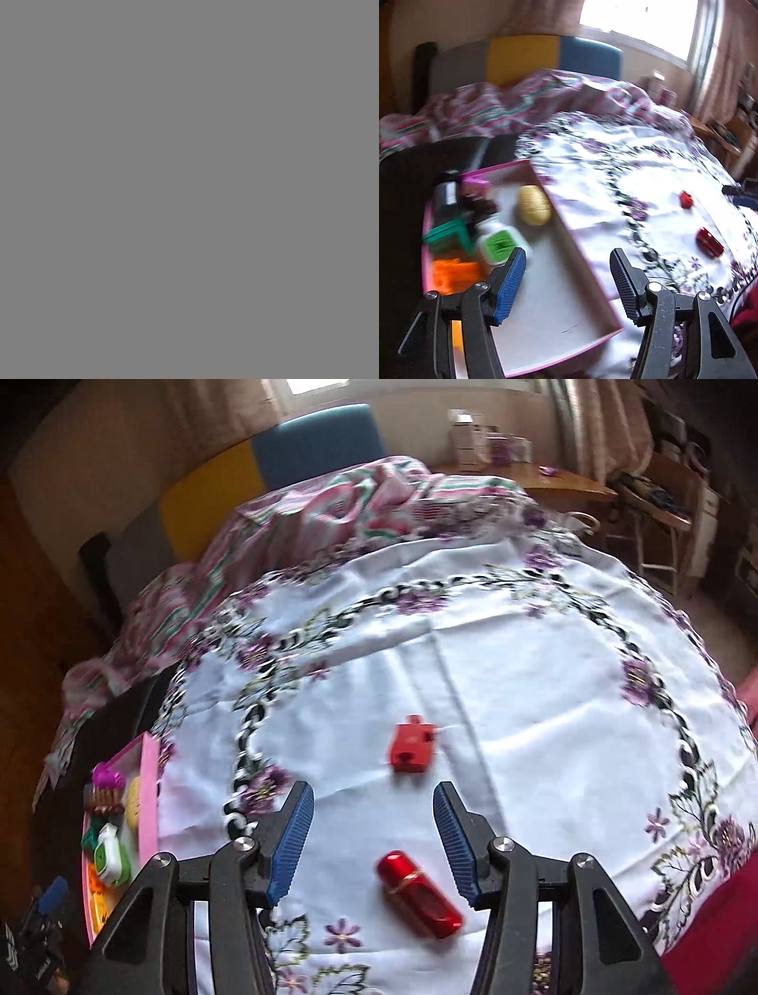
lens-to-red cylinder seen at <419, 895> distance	6.1 inches
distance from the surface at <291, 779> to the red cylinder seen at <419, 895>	6.1 inches
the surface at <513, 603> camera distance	12.0 inches
